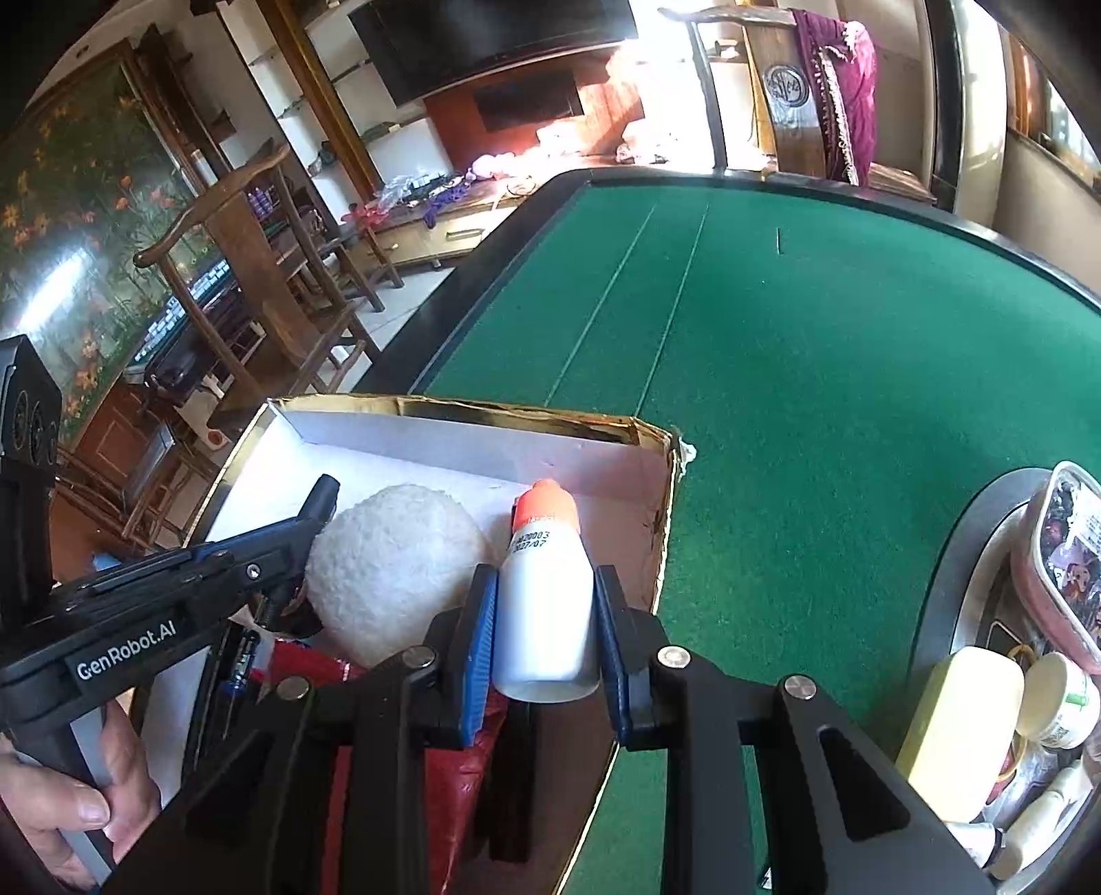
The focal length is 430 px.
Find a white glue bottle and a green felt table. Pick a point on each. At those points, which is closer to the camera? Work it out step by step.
White glue bottle: at (548, 613), depth ≈ 9.7 cm
Green felt table: at (826, 414), depth ≈ 17.0 cm
Compare the depths: 9.7 < 17.0
Closer to the camera: white glue bottle
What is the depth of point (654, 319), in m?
0.236
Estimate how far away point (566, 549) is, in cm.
11.2
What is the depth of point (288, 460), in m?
0.232
